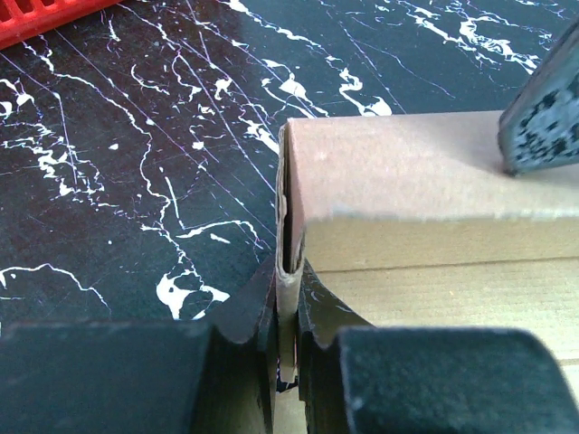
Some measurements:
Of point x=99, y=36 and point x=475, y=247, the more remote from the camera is point x=99, y=36.
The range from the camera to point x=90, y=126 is 213 mm.
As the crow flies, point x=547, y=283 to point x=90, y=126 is 269 mm.
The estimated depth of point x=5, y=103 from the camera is 217 mm.
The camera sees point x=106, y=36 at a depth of 256 mm.
